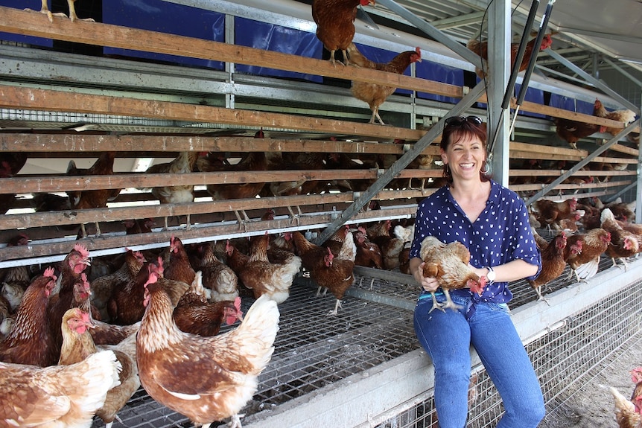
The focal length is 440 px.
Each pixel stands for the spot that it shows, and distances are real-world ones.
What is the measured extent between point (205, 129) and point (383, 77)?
167cm

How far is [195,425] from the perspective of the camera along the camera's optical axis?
167 centimetres

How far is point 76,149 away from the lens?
2.00 metres

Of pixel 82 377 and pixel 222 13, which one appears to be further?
pixel 222 13

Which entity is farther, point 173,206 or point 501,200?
point 173,206

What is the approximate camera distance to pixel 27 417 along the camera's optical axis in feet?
4.46

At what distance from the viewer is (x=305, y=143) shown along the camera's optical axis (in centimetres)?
280

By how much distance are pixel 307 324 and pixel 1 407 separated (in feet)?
5.48

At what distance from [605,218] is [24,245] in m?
5.25

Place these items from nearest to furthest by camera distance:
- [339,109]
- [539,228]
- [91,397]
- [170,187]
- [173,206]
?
[91,397] < [173,206] < [170,187] < [339,109] < [539,228]

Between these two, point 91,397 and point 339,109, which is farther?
point 339,109

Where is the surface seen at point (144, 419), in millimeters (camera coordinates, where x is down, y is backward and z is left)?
(813, -1724, 696)

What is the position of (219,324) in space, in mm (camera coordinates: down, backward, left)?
(564, -2230, 520)

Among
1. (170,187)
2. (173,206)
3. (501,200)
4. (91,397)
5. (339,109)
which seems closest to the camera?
(91,397)

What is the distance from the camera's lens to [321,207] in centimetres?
456

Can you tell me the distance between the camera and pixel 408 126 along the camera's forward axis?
4.43 metres

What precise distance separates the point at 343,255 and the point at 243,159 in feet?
4.75

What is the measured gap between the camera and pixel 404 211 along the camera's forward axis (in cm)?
405

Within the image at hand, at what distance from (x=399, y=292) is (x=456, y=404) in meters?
1.55

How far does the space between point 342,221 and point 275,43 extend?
143 cm

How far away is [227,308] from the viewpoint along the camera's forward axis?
2117 millimetres

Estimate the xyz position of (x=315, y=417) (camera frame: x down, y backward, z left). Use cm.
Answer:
(79, -168, 2)

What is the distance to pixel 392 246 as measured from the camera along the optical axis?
4.34 meters
